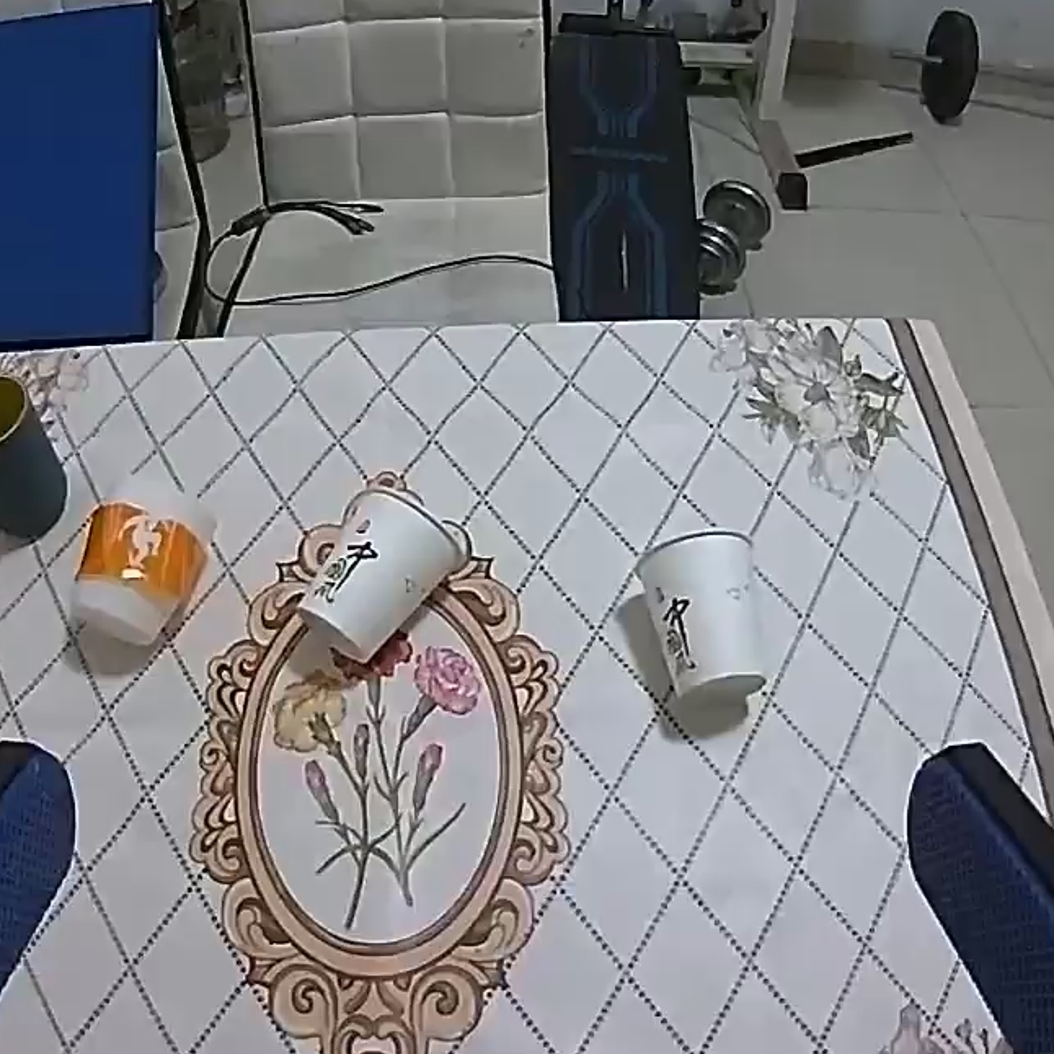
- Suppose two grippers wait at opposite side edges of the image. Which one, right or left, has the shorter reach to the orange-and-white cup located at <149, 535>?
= left
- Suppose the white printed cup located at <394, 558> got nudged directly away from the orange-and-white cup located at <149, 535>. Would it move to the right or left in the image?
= right
